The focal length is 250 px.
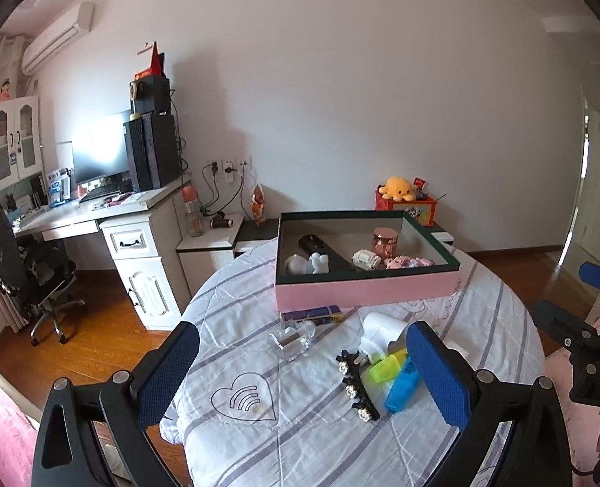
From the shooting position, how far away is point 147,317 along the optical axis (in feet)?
3.718

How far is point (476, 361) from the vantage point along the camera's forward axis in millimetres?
225

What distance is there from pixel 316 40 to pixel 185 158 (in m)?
1.022

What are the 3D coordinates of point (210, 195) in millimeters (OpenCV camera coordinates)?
(-531, -288, 1409)

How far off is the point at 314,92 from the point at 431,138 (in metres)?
0.772

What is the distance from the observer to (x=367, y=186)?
145.1cm

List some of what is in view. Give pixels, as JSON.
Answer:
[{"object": "clear bottle", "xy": [292, 337]}]

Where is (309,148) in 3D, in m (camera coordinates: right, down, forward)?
(0.055, -0.535, 1.338)

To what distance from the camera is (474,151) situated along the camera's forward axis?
1348 millimetres

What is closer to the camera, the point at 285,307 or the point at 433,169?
the point at 285,307

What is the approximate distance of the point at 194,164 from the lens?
133.3 cm

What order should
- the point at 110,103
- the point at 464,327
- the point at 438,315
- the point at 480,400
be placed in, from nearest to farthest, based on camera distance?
the point at 480,400, the point at 464,327, the point at 438,315, the point at 110,103

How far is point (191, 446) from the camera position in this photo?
16.3 cm

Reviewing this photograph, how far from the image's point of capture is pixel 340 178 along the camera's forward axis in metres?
1.422

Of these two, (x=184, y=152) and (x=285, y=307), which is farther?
(x=184, y=152)

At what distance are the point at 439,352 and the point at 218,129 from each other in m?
1.453

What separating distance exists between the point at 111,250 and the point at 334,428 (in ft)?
3.911

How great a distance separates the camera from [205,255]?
1.159 metres
